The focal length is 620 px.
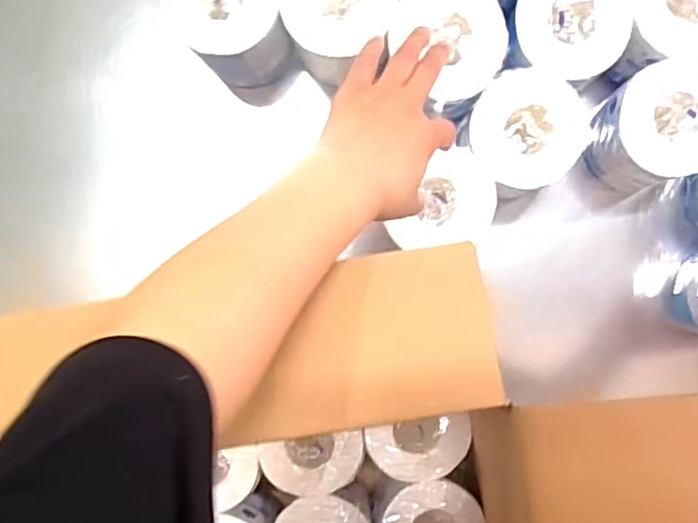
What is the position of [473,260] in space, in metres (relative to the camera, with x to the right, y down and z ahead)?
(0.073, 0.001, 0.362)

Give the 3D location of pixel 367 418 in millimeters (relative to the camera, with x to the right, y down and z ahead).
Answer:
(11, 90, 340)

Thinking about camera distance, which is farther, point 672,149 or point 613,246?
point 613,246

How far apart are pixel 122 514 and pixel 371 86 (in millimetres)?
321

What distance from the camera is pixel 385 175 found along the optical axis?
395mm

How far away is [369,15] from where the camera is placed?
0.562 meters

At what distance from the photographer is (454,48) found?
0.556m

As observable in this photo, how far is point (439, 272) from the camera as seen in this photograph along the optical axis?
14.19 inches

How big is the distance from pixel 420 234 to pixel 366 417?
245 millimetres

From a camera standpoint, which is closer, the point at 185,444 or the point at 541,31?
the point at 185,444

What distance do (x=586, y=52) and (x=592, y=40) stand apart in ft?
0.034

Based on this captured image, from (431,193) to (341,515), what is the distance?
0.993ft

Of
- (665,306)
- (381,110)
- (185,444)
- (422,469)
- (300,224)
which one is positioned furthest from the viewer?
(665,306)

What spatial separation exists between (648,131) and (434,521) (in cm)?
39.8

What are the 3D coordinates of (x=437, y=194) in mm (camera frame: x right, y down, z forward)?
(78, -56, 553)

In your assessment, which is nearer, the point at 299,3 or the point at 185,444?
the point at 185,444

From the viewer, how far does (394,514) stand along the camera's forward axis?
536 millimetres

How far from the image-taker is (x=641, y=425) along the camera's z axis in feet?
0.996

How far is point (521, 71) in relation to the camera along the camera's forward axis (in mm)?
553

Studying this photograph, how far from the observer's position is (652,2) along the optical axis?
21.64 inches

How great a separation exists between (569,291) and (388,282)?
0.415m

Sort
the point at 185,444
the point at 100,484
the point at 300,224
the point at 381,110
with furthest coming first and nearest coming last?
the point at 381,110 > the point at 300,224 > the point at 185,444 > the point at 100,484

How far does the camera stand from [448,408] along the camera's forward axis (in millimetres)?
338
